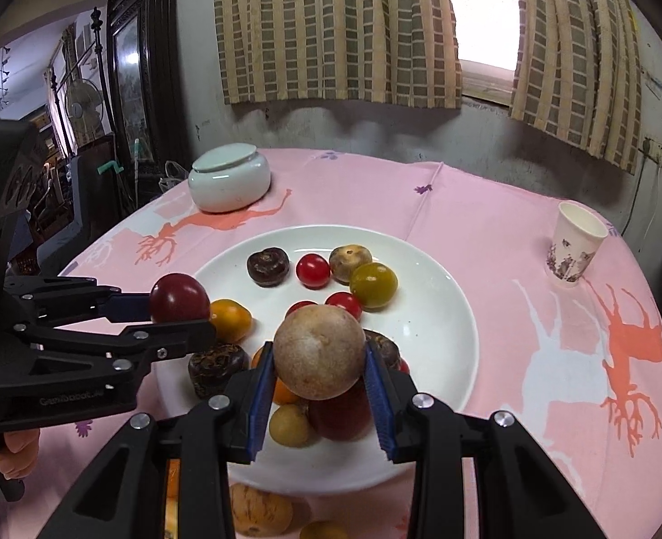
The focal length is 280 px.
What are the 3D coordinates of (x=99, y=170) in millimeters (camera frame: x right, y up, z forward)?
(-1296, 574, 1087)

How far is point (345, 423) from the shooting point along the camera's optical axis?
140 millimetres

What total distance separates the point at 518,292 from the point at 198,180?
1.490 feet

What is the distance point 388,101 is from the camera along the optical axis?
0.682 m

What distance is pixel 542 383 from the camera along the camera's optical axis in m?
0.170

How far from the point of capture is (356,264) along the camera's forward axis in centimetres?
25.1

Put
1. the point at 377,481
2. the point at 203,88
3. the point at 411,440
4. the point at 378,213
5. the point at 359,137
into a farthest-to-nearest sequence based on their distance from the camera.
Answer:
the point at 203,88, the point at 359,137, the point at 378,213, the point at 377,481, the point at 411,440

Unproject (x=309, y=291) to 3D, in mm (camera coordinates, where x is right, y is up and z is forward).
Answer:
(-20, -21, 264)

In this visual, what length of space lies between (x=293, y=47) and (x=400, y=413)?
1.124 m

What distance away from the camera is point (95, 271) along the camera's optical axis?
0.305 m

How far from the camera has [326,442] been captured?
0.155 m

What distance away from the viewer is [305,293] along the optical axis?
0.262 m

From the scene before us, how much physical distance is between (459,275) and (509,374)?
0.120 m

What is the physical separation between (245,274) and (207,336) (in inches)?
5.85

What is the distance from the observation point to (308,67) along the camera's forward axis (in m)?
0.811

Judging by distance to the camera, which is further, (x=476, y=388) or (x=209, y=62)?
(x=209, y=62)

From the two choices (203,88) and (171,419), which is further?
(203,88)

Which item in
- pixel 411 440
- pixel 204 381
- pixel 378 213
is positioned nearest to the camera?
pixel 411 440

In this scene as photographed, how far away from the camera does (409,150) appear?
0.892 m

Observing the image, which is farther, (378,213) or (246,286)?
(378,213)

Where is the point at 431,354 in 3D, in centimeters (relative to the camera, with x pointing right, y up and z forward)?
(8.0, -6.6, 20.3)

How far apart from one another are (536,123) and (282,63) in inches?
34.46

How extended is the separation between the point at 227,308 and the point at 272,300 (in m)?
0.057
